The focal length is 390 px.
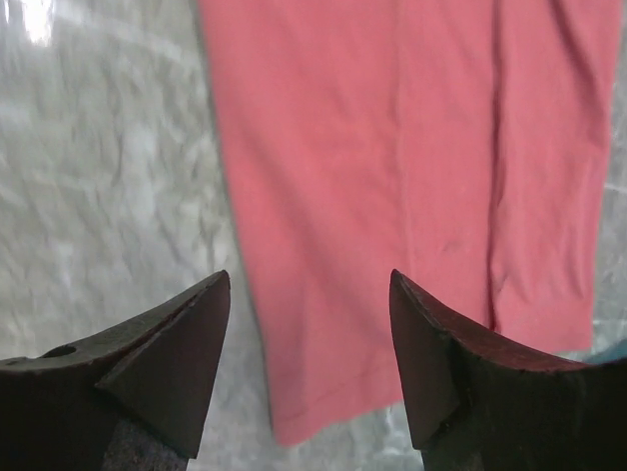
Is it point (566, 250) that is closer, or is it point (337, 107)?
point (337, 107)

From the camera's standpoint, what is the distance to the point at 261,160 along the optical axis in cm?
21.2

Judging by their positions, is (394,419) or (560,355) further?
(560,355)

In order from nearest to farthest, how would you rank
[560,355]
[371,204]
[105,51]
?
[105,51] → [371,204] → [560,355]

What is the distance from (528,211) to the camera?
0.285 m

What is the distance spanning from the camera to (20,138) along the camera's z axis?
0.598ft

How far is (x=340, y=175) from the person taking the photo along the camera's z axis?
0.227m

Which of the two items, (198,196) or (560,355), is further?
(560,355)

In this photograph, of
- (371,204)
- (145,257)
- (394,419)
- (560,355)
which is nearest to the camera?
(145,257)

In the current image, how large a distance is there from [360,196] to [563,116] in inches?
6.51

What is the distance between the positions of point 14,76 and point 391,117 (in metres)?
0.187

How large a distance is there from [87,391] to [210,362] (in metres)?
0.066

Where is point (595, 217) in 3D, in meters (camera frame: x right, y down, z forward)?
(0.227, -0.015, 0.309)

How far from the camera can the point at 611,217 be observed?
315 mm

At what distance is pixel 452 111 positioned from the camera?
0.240 metres

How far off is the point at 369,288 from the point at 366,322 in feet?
0.081

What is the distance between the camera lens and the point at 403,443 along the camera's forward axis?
1.010ft

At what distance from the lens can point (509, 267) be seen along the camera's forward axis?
0.964 feet

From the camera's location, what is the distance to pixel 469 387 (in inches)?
2.63

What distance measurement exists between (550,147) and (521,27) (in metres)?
0.087

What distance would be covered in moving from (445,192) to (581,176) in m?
0.124

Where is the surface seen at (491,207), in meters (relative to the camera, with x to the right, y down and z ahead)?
(0.126, -0.020, 0.274)

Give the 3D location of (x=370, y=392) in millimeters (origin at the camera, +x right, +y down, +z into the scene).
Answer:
(42, 113, 283)
